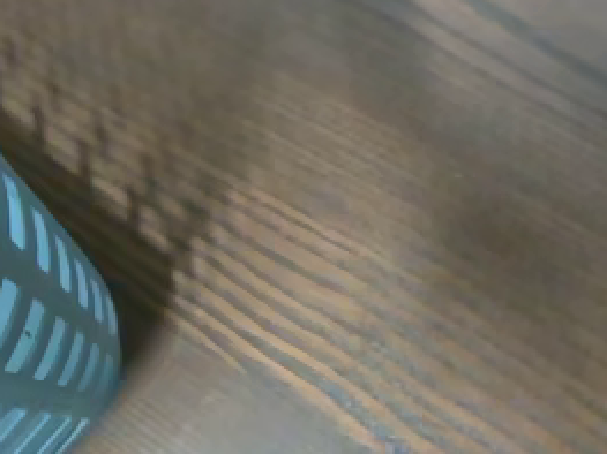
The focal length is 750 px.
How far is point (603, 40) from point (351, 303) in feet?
0.640

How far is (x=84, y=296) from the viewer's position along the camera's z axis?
28.0 centimetres

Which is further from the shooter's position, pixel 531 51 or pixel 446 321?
pixel 531 51

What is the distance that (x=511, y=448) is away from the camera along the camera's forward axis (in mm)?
326

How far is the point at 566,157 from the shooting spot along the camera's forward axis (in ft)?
1.209

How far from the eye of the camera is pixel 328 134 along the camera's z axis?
385mm

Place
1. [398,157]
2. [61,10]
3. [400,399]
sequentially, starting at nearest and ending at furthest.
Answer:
[400,399], [398,157], [61,10]

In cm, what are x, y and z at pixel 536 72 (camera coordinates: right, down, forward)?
(12.3, -8.1, 38.6)

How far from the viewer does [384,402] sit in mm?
338

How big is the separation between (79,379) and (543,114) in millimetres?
254

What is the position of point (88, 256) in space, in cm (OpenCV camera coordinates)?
(-10.4, 1.5, 37.5)

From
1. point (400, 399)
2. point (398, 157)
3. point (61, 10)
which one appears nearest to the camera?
point (400, 399)

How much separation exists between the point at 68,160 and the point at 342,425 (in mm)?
194

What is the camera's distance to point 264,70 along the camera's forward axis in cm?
40.1

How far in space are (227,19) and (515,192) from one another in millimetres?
182

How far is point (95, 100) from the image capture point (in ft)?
1.327

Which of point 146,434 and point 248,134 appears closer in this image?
point 146,434

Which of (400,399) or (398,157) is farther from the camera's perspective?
(398,157)

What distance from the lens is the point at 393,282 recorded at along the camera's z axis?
0.356 meters

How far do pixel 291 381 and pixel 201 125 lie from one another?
14.1 cm

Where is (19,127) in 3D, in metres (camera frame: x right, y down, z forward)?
(-0.148, -0.052, 0.403)

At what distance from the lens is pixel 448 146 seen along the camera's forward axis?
14.82 inches

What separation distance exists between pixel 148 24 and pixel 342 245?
0.549 ft
